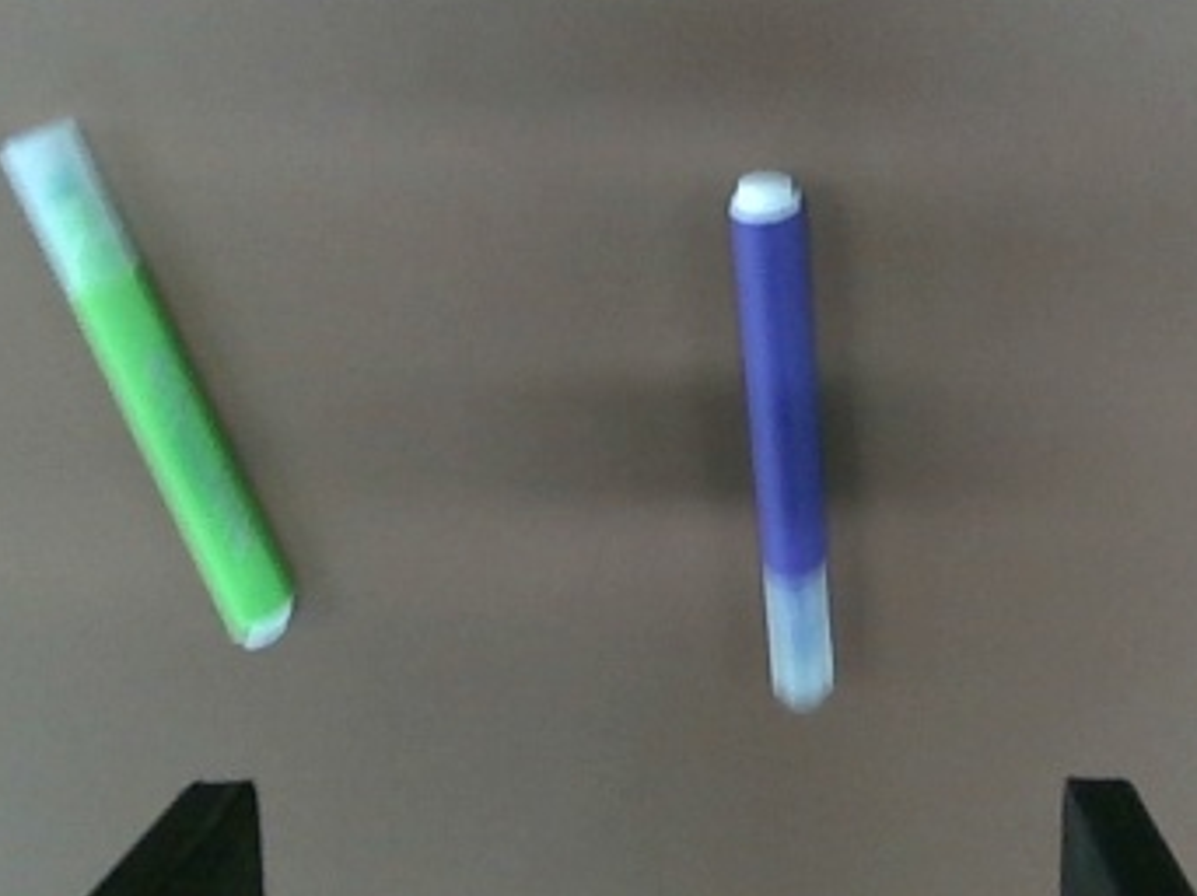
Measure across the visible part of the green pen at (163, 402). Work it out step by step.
Actual span ≈ 13.2 cm
Endpoints: (33, 131), (278, 639)
Span in pixels = √((278 - 33)² + (639 - 131)²) = 564 px
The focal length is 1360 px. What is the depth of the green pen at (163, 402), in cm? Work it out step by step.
Depth = focal length × actual span / span in pixels = 1360 × 13.2 / 564 = 31.8 cm
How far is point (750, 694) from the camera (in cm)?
34.3
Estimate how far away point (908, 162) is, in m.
0.289
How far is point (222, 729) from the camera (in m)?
0.352
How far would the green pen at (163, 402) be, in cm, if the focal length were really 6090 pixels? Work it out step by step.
Depth = focal length × actual span / span in pixels = 6090 × 13.2 / 564 = 142.5 cm
